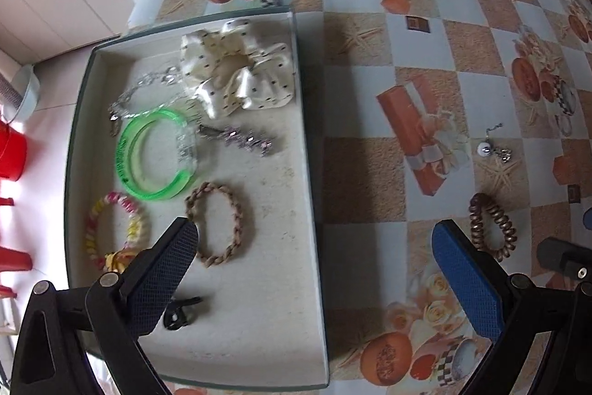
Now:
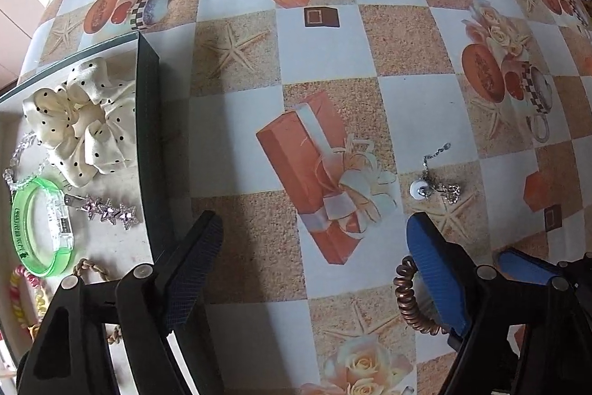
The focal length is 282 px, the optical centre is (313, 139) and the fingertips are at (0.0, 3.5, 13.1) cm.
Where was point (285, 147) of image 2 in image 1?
[397, 108]
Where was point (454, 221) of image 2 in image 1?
[505, 177]
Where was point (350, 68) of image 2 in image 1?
[438, 62]
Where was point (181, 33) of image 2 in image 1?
[311, 17]
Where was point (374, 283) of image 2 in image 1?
[452, 213]
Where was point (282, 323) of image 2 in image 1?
[384, 241]
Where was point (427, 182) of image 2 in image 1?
[489, 144]
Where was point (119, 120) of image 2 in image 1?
[269, 69]
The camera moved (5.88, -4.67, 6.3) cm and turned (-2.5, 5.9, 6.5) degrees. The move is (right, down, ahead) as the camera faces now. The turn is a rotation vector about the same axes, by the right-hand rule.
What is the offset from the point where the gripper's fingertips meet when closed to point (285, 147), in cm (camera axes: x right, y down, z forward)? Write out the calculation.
Same point in image 1: (397, 108)
Lens distortion: small
Corrected for the turn = (397, 108) rotated by (2.5, -5.9, -6.5) degrees = (362, 89)
Shift in x = 362 - 285 = 77 px
Pixels from centre = 362 - 313 = 49 px
Depth = (focal length * move right - pixels from centre * move ahead) / shift = (282 * 5.88 - 49 * 6.3) / 77 = (1658.16 - 308.7) / 77 = 1349.46 / 77 = 17.5 cm
Right of the camera = (x - centre x) * depth / focal length = (285 - 313) * 17.5 / 282 = -1.7 cm
Down from the camera = (y - centre y) * depth / focal length = (147 - 139) * 17.5 / 282 = 0.5 cm
From the fingertips = (right, down, depth) - fingertips = (-1.7, 0.5, 17.5) - (0.0, 3.5, 13.1) = (-1.7, -3.0, 4.4) cm
Between the fingers? no
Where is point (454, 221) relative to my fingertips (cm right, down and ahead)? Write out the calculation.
Same point in image 1: (505, 177)
Lens distortion: too large to triangulate
Depth: about 16.1 cm
Right of the camera: about 9.1 cm
Down from the camera: about 5.3 cm
From the fingertips = (right, down, depth) - fingertips = (9.1, 5.3, 16.1) - (0.0, 3.5, 13.1) = (9.1, 1.8, 3.0) cm
Between the fingers? no
